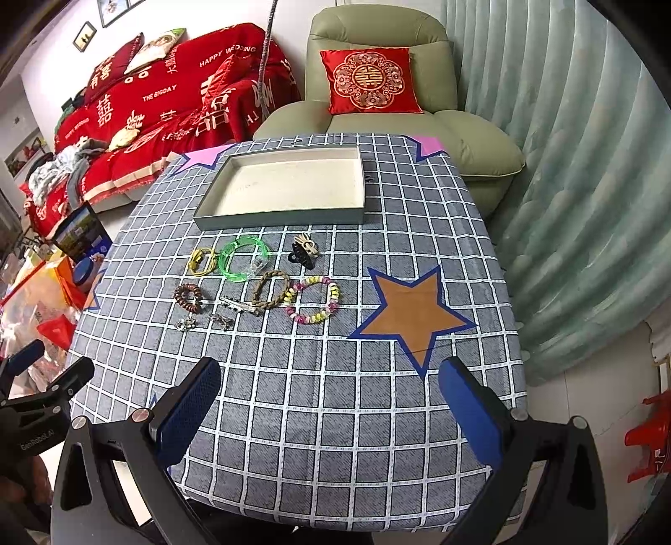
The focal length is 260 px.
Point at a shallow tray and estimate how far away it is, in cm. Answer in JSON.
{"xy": [294, 186], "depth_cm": 46.1}
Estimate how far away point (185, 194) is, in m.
0.496
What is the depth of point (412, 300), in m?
0.325
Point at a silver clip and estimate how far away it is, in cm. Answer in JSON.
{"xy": [241, 307], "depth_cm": 32.9}
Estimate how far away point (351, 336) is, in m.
0.304
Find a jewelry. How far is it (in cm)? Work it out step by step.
Location: (334, 292)
Endpoints: (285, 301), (339, 298)
Apparent span = sqrt((339 - 285)^2 + (301 - 298)^2) = 54 px
Physical span: about 6.9 cm
Distance = focal length * physical span / apparent span = 260 * 6.9 / 54 = 33.2 cm
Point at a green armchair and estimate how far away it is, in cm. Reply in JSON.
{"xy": [487, 157], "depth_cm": 66.6}
